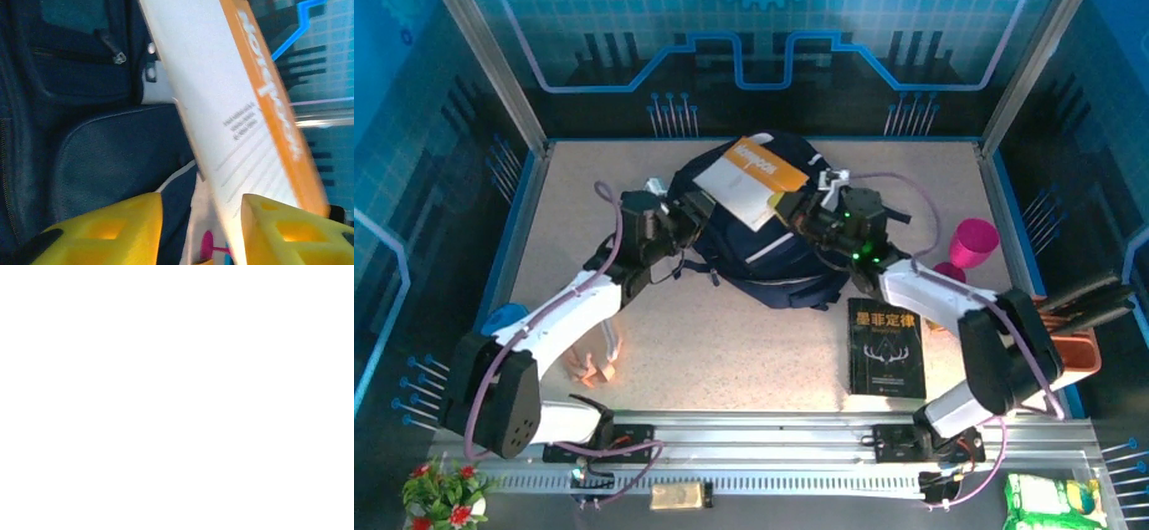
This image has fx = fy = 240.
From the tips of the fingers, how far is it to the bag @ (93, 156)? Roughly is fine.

approximately 16 centimeters

